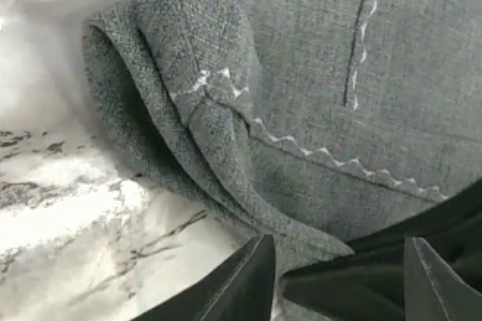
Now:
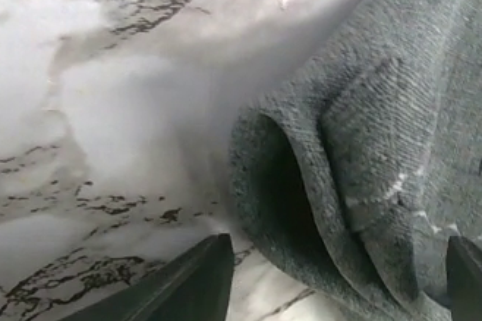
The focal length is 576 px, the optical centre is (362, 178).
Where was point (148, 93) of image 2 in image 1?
[17, 46]
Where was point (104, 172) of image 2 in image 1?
out of view
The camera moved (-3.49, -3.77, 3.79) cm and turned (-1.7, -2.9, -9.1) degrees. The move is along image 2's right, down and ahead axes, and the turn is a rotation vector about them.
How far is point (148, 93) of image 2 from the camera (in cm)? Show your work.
Match in image 1: (17, 46)
Lens distortion: small
Corrected for the turn = (17, 46) rotated by (1.7, 2.9, 9.1) degrees = (78, -18)
Shift in y = -18 - 93 = -111 px
Pixels from centre = -18 - 178 = -196 px
Depth = (focal length · move down - pixels from centre · move ahead) / shift = (576 · (-3.77) - (-196) · 3.79) / (-111) = (-2171.52 - (-742.84)) / (-111) = -1428.68 / (-111) = 12.9 cm
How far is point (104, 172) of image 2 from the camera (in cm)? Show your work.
Match in image 1: out of view, so can't triangulate
Depth by eye ≈ 12.5 cm
